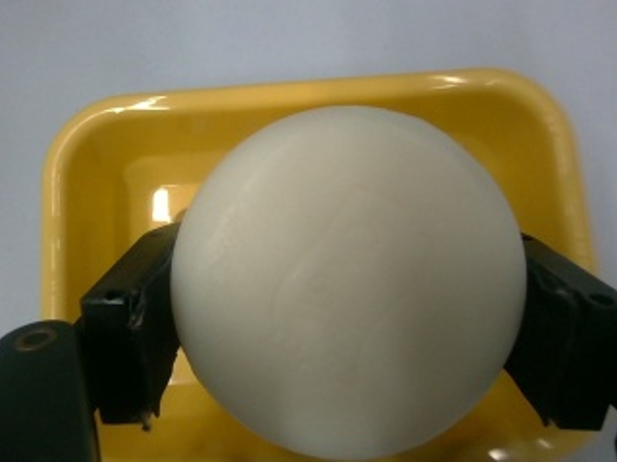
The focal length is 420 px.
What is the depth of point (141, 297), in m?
0.064
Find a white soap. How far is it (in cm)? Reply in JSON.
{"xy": [349, 276], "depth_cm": 6.1}
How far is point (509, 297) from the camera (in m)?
0.066
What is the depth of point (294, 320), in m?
0.061
